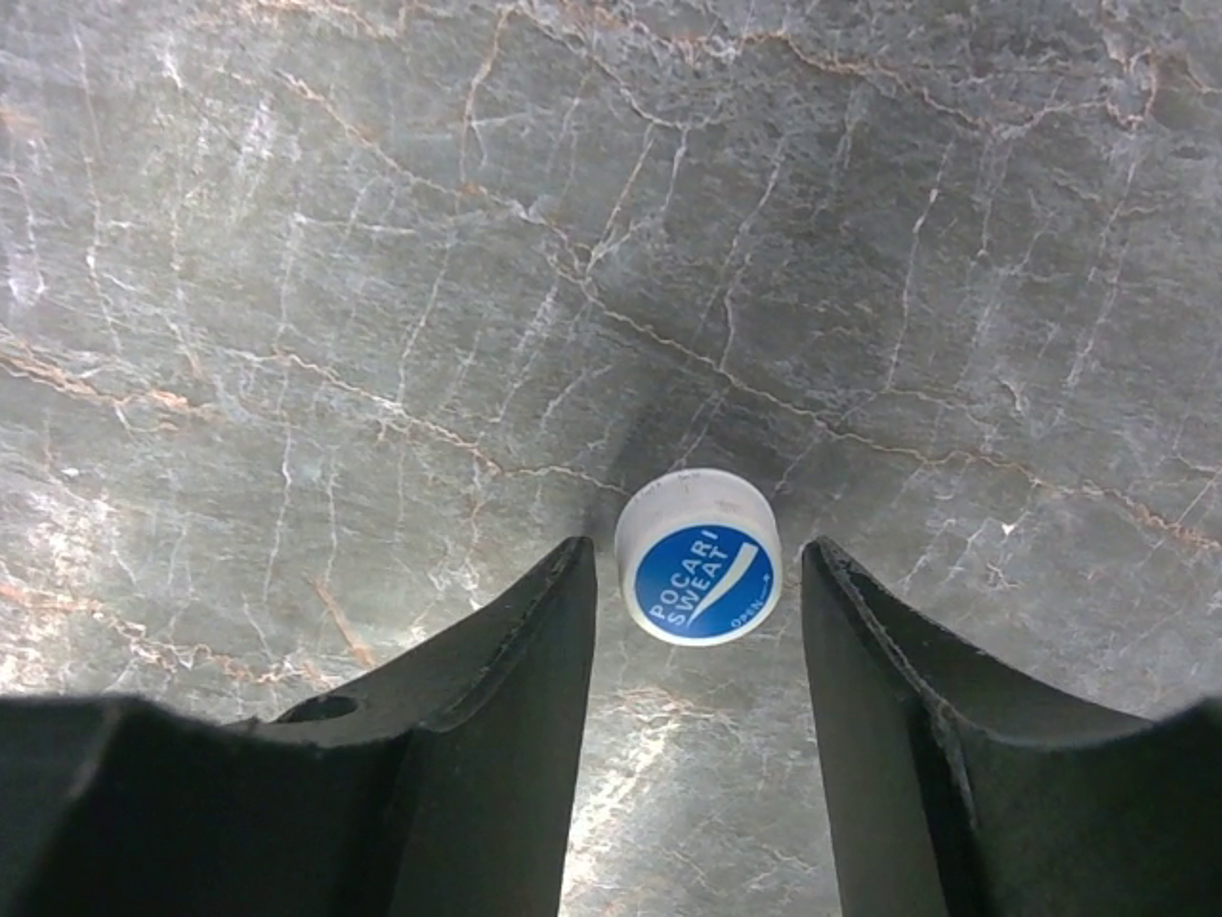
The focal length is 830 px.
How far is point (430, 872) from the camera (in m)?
0.06
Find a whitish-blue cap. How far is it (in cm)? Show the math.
Location: (701, 558)
Edges: (684, 471), (713, 644)
Size in the image = sqrt((713 - 684)**2 + (644 - 471)**2) = 175 px
True size ~ 3.2 cm
Depth = focal length * true size / size in the image = 830 * 3.2 / 175 = 15.2 cm
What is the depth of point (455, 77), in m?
0.12
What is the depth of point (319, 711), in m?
0.07
